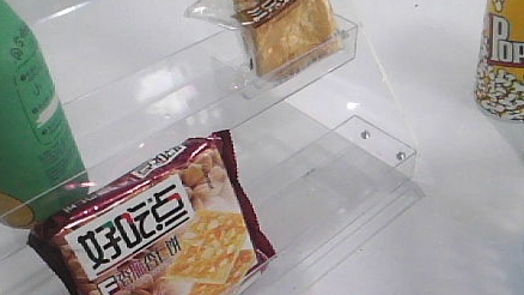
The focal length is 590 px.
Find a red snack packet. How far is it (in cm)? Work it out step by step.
Position in the image: (171, 232)
Endpoints: (69, 288), (247, 199)
Size in the image = √((247 - 69)² + (288 - 199)²) = 199 px
True size ≈ 13.7 cm
Distance from the camera = focal length · true size / size in the image = 590 · 13.7 / 199 = 40.6 cm
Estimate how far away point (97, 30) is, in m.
0.754
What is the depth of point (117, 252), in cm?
37.0
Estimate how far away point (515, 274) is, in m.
0.479
